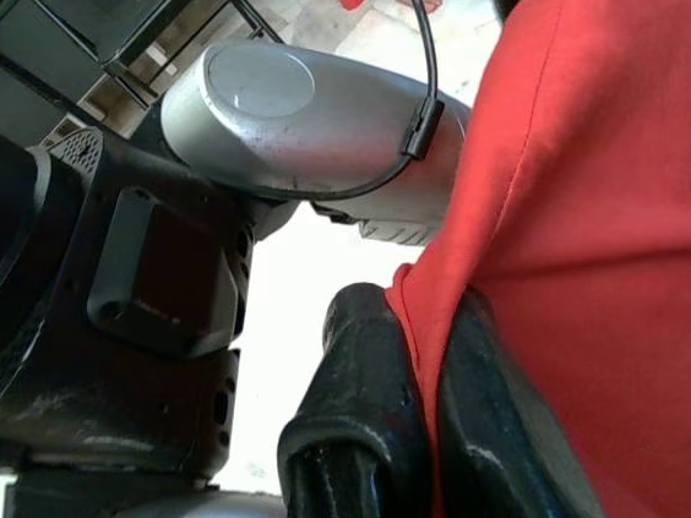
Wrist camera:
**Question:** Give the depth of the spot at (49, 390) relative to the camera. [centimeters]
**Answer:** approx. 14.7 cm

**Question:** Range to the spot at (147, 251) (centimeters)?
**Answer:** approx. 15.9 cm

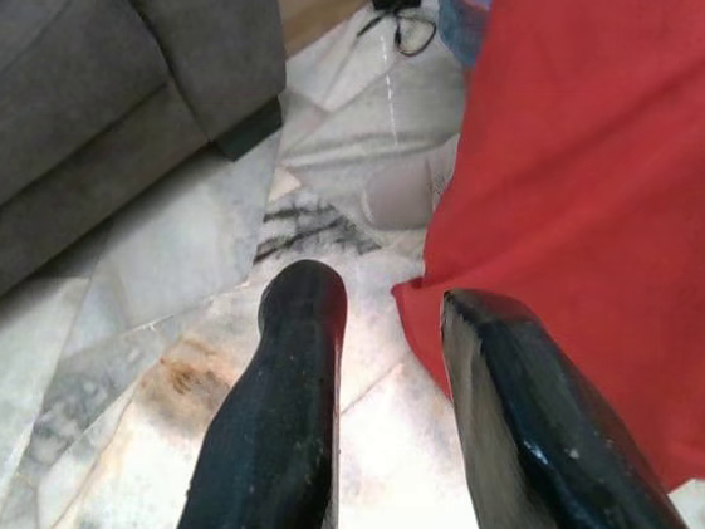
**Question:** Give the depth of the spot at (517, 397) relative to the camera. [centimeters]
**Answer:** approx. 6.3 cm

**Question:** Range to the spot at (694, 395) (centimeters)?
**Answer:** approx. 35.2 cm

